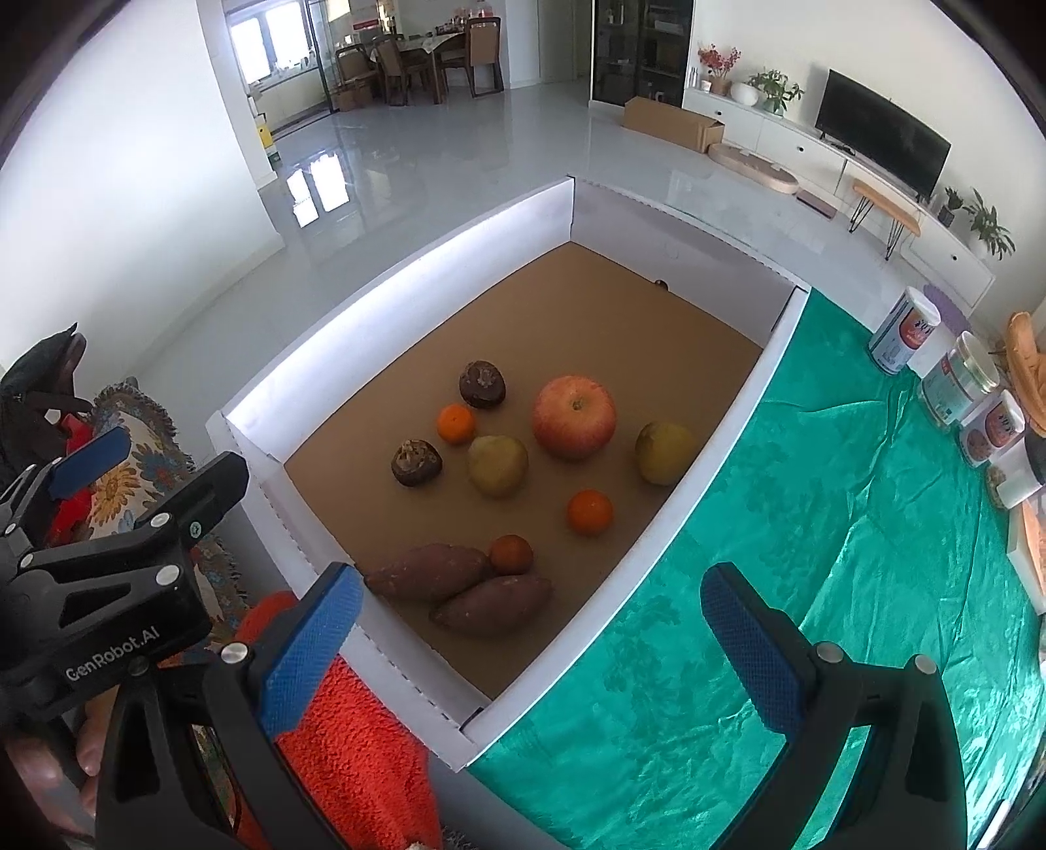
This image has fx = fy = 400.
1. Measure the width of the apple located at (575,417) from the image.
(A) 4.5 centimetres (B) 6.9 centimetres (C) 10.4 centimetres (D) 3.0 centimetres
B
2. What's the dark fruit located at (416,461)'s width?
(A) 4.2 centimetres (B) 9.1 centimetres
A
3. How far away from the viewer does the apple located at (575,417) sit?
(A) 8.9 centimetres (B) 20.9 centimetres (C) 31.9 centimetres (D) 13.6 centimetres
C
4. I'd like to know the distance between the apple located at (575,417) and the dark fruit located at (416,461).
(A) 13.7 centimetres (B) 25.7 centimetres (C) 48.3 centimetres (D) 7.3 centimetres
A
